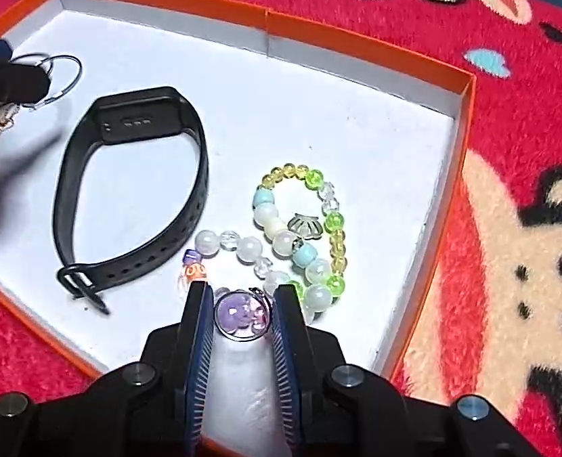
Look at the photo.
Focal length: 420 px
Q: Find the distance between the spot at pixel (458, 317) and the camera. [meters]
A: 0.15
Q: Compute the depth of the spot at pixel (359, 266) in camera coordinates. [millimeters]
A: 161
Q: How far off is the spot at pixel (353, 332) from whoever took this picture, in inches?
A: 6
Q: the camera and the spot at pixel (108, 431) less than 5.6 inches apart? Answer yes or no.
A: yes
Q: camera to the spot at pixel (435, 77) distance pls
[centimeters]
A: 19
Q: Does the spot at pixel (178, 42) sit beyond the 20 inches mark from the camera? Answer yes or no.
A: no
